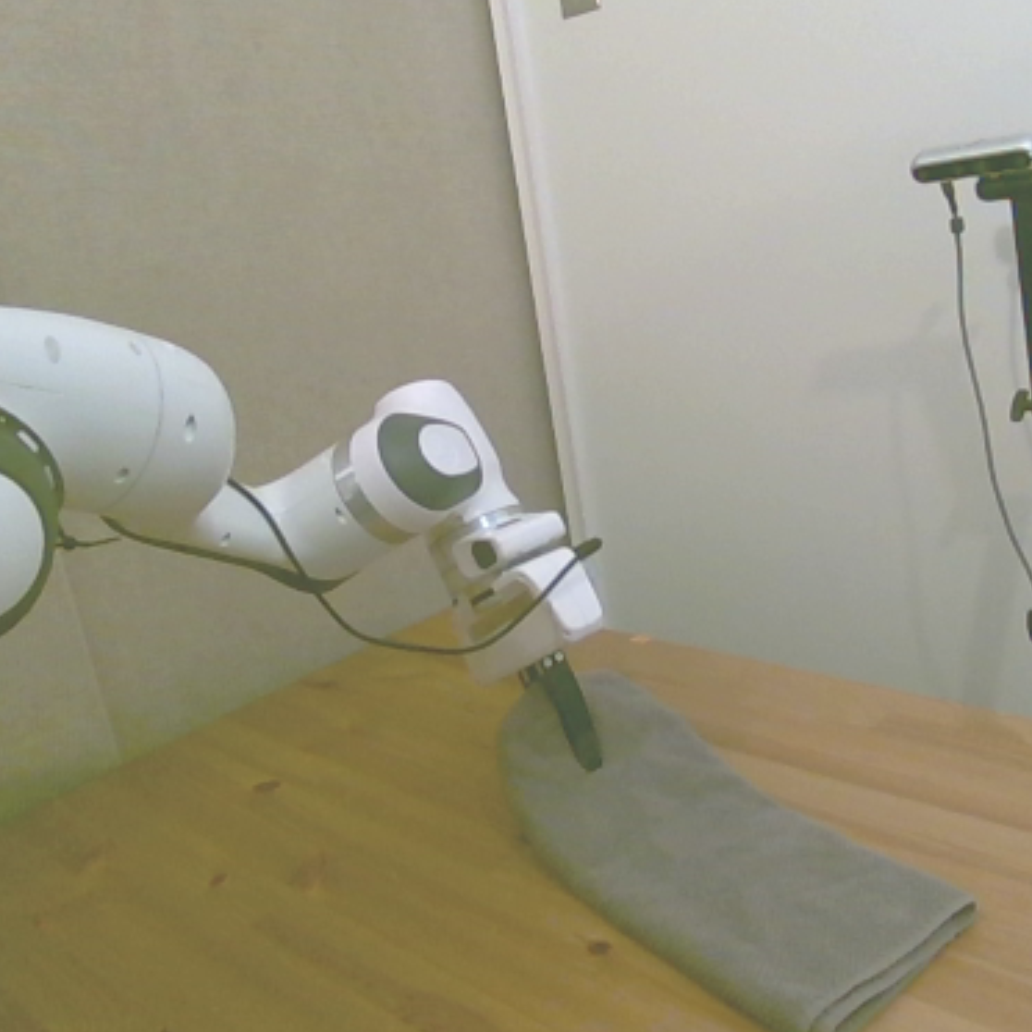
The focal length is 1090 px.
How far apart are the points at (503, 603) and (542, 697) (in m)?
0.086
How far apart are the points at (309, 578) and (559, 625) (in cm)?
20.1
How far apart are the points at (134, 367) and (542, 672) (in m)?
0.422
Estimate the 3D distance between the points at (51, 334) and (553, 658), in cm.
46.0
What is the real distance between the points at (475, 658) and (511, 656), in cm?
7.0
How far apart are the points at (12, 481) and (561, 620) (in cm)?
42.5
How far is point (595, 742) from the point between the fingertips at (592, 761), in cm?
1.8
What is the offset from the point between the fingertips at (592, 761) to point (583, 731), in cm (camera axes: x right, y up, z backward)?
-0.7, 2.7, 0.8
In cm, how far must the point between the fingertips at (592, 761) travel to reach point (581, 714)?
4.2
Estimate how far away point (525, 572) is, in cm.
84.1
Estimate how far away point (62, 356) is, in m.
0.566
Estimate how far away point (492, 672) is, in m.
0.958
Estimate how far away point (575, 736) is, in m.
0.893
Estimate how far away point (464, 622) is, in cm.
96.9
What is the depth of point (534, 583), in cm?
83.8
